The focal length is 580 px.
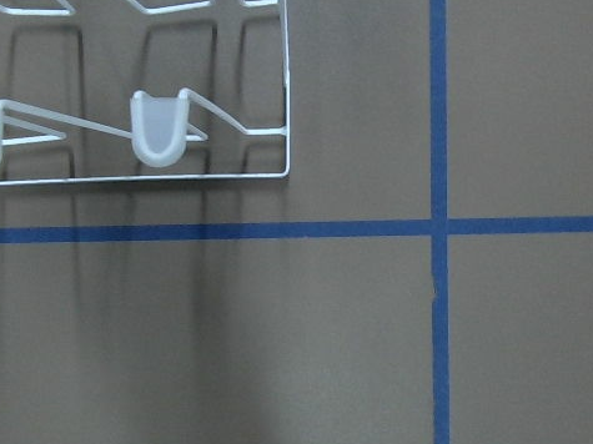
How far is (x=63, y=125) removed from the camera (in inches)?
13.94

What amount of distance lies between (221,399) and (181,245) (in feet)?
0.330

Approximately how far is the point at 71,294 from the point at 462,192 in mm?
252

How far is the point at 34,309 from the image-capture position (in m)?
0.359

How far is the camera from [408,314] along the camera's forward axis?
363mm

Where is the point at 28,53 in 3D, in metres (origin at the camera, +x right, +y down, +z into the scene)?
(-0.169, -0.107, 0.352)

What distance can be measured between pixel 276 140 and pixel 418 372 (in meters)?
0.169

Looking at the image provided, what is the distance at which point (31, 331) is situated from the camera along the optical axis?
0.359 m

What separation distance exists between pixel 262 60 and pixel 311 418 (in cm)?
22.5

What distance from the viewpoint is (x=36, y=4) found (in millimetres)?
350

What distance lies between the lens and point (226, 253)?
1.180 ft

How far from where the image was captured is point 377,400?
36.4cm

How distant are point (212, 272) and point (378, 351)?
0.374ft

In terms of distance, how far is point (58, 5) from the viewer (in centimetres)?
35.0

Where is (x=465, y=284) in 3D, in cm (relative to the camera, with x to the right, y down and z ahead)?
(10.3, 3.9, 36.3)

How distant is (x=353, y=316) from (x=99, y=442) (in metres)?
0.180

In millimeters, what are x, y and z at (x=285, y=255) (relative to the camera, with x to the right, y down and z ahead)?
(-7, 21, 360)

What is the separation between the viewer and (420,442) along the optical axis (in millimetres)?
365
